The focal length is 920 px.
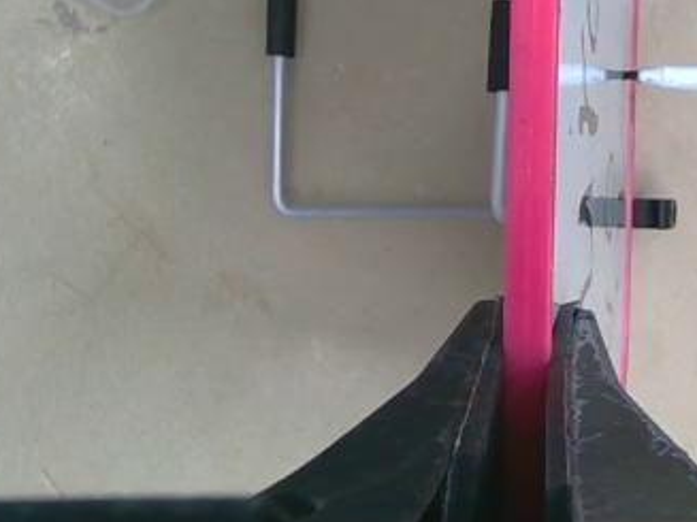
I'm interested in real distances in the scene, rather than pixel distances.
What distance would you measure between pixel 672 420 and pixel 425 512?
384mm

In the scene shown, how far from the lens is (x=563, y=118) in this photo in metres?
0.118

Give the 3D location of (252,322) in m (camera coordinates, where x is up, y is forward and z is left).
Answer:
(-0.022, 0.352, 0.032)

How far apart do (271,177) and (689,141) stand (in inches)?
7.69

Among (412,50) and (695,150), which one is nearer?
(412,50)

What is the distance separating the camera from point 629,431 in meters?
0.093

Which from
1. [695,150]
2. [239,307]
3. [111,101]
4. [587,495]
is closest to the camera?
[587,495]

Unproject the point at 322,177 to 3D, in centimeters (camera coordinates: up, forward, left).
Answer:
(3.1, 35.2, 0.8)

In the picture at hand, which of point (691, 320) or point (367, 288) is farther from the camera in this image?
point (691, 320)

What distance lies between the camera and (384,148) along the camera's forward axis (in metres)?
0.358

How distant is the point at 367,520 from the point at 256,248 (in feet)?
0.912

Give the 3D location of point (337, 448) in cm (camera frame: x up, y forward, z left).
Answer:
(-1.8, 9.4, 0.0)

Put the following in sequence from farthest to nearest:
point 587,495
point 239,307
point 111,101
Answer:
point 239,307 > point 111,101 > point 587,495

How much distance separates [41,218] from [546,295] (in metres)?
0.245

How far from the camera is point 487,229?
376 mm

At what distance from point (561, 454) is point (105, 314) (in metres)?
0.266

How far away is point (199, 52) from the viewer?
1.089 feet

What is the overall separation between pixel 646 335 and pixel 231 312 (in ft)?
0.618

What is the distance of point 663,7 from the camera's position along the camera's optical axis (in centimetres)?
39.1

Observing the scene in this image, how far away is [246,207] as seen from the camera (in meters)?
0.345

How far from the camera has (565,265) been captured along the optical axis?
13.0cm

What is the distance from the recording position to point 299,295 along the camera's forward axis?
356 mm
